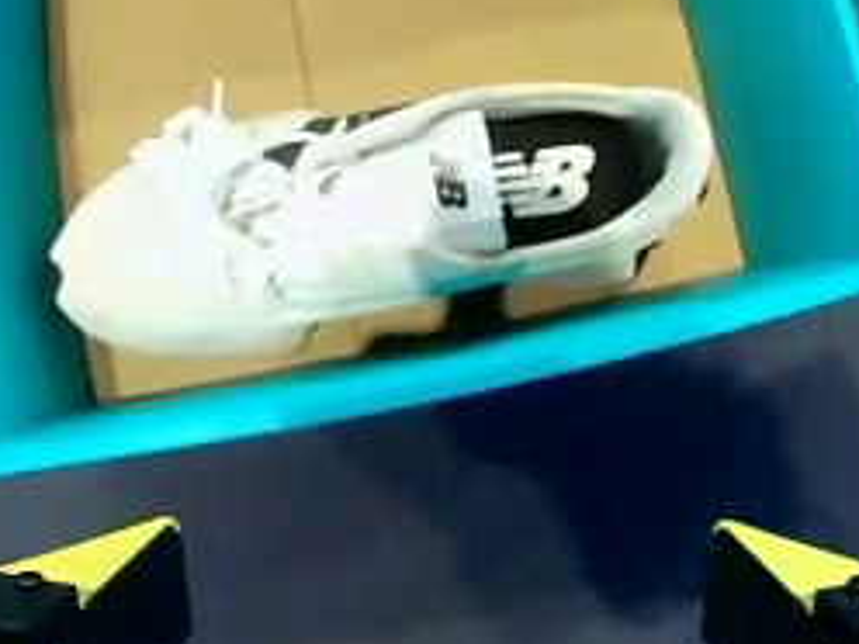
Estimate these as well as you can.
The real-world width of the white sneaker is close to 7.9 centimeters.
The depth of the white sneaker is 26.3 centimeters.
